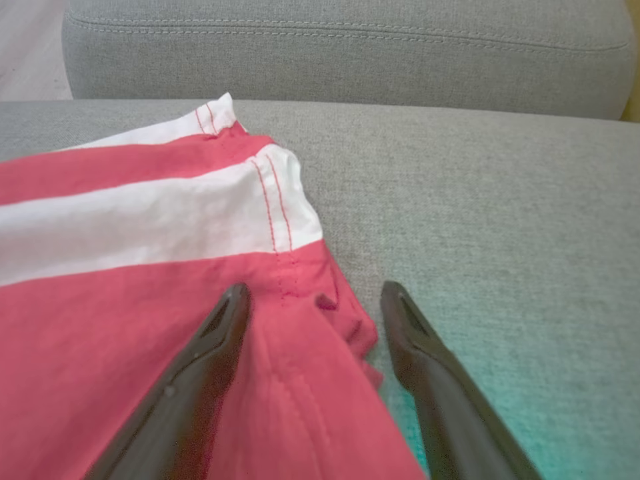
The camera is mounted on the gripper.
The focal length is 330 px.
The range from the camera to the spot at pixel (x=79, y=43) is 298 mm.
The depth of the spot at pixel (x=164, y=88) is 319 mm.
The spot at pixel (x=70, y=23) is at a depth of 289 mm.
The spot at pixel (x=423, y=93) lies at roughly 308 mm from the camera.
The spot at pixel (x=473, y=23) sits 279 mm from the camera.
A straight line from the spot at pixel (x=423, y=93) to the spot at pixel (x=164, y=88) would be 242 mm long.
The camera's distance to the spot at pixel (x=607, y=20) comes out to 286 mm.
